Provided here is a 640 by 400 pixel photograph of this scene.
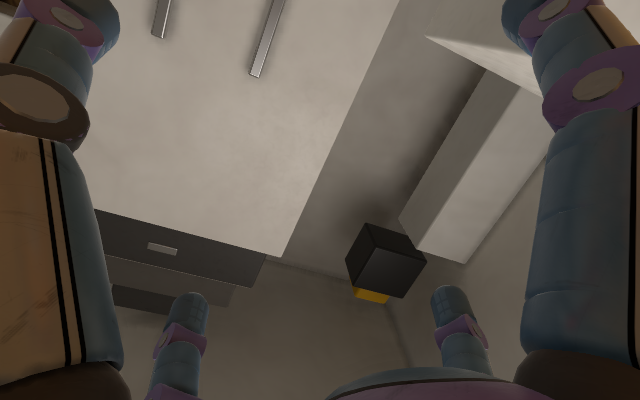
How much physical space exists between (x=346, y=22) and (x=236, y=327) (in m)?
1.688

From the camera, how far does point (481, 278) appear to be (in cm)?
201.3

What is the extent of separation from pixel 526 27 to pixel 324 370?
2.192m

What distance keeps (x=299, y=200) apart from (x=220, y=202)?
1.008ft

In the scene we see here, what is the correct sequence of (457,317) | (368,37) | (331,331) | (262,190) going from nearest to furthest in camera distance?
(457,317) → (368,37) → (262,190) → (331,331)

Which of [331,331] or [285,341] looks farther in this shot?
[331,331]

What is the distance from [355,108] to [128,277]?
1561mm

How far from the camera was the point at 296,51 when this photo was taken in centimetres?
115.3

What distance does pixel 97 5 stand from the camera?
11.3cm

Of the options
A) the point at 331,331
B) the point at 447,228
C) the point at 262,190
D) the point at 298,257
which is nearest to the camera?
the point at 262,190

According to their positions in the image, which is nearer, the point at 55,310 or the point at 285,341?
the point at 55,310

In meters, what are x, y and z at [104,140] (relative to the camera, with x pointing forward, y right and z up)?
(1.213, -0.737, 0.203)

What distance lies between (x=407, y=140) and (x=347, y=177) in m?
0.472

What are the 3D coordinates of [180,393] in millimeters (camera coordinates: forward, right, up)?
(154, -60, -84)

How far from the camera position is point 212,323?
2.001 metres

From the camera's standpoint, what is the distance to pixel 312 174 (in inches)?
53.90

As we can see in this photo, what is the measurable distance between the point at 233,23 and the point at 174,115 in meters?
0.360

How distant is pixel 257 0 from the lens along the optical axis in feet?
3.515

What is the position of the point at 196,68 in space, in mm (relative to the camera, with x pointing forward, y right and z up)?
(1140, -397, 423)

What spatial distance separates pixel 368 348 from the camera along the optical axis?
233.6cm

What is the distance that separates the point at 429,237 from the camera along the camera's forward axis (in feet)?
6.672

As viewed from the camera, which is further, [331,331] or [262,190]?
[331,331]

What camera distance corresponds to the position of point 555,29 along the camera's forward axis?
9.3cm
